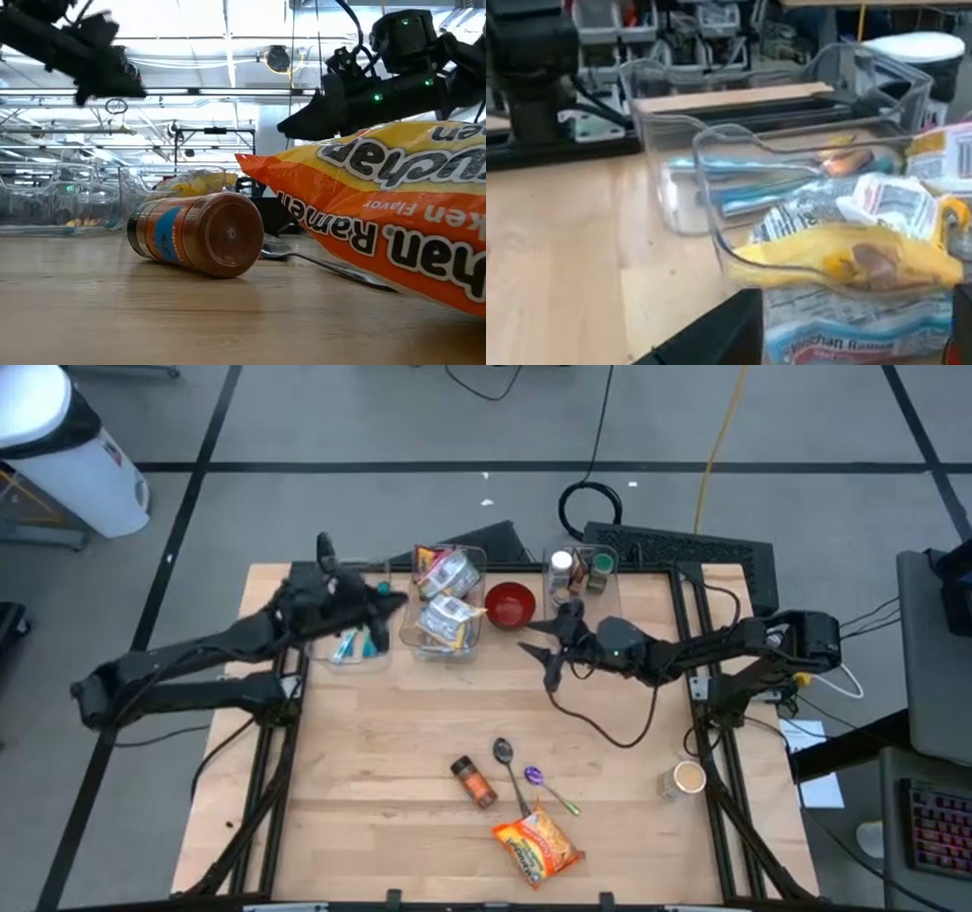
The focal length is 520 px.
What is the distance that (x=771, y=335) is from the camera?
255 mm

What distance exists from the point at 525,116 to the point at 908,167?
389 millimetres

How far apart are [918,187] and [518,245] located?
1.030ft

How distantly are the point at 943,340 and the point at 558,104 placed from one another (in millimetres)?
442

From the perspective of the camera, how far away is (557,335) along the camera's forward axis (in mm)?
338

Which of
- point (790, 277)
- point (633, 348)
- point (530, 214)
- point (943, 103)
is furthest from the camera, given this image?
point (943, 103)

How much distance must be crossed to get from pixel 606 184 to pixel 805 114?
0.247 metres

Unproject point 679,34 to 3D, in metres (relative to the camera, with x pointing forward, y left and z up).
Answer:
(2.140, 0.181, 0.582)

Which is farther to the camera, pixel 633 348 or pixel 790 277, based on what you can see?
pixel 633 348

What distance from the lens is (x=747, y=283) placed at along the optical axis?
10.19 inches

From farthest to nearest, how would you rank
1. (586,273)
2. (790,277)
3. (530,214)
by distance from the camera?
(530,214) → (586,273) → (790,277)

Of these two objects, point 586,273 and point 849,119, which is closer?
point 586,273

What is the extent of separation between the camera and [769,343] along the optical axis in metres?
0.253

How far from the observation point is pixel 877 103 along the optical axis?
57.9cm

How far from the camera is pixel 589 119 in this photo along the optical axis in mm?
602

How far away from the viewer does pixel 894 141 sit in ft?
1.646

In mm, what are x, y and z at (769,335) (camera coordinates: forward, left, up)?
(255, -21, -77)

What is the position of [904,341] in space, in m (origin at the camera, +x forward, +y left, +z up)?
(0.272, -0.098, -0.089)

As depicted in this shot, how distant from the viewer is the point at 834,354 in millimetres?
267

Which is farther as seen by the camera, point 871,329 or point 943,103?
point 943,103

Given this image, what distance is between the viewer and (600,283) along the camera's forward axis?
15.03 inches

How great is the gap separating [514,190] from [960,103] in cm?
301.4

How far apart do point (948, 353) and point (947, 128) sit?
0.565 ft
